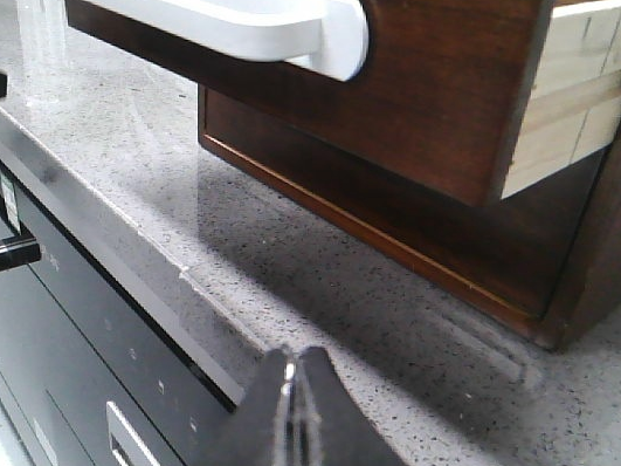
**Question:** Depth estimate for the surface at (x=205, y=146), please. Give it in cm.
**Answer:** Estimated at 51.0 cm.

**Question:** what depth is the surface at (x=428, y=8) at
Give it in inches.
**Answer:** Looks like 7.4 in.

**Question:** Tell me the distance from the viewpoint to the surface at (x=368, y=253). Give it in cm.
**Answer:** Roughly 38.2 cm from the viewpoint.

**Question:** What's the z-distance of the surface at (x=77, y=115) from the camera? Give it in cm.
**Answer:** Approximately 55.4 cm.

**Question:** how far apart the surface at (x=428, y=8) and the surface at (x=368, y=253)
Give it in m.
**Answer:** 0.213 m or so.

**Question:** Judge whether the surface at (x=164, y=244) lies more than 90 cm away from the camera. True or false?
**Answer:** False.

